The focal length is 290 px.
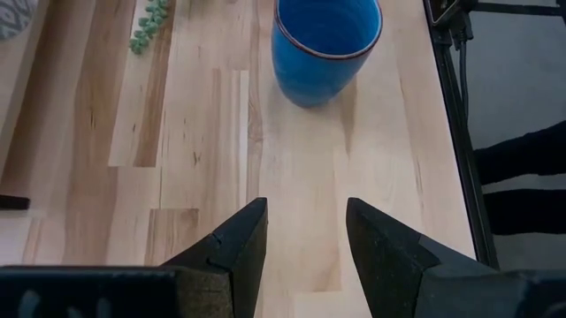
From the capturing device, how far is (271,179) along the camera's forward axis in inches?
11.20

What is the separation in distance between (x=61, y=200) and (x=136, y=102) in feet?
0.375

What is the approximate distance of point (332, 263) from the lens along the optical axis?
26.5 cm

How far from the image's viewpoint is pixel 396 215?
287 millimetres

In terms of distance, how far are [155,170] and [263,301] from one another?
158 mm

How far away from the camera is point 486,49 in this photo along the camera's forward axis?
53.23 inches

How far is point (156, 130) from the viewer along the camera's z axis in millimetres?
286

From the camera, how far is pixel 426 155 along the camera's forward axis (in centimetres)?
31.1

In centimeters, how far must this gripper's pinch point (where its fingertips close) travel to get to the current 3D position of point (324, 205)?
17.6

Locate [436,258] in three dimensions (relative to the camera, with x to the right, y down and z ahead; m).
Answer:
(0.033, 0.021, 0.063)

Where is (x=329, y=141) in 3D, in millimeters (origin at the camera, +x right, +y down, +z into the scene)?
(47, -21, 304)

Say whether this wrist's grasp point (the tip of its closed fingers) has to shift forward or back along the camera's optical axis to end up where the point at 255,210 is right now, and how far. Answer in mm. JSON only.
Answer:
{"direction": "back", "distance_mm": 18}

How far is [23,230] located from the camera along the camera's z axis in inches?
9.62

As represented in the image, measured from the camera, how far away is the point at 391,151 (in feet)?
1.012

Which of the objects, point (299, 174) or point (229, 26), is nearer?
point (299, 174)

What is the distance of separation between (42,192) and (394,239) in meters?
0.308

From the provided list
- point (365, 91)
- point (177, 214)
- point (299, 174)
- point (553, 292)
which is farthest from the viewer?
point (365, 91)

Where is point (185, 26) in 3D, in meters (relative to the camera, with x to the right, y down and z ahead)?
(-0.115, -0.155, 0.327)

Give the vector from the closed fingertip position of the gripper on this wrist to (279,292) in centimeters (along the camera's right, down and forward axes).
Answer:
(-1.6, 9.7, 14.3)

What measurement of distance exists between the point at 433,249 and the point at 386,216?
0.022 m

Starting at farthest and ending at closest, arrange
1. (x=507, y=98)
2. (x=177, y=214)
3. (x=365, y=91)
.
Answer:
(x=507, y=98) → (x=365, y=91) → (x=177, y=214)

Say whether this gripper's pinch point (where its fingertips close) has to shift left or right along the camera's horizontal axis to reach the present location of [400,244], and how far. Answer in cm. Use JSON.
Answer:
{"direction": "right", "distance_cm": 1.8}

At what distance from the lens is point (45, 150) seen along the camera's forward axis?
10.51 inches

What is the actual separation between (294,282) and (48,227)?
22.2 centimetres

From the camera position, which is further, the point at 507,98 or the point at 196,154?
the point at 507,98

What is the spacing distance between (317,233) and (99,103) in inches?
9.96

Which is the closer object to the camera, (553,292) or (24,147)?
(553,292)
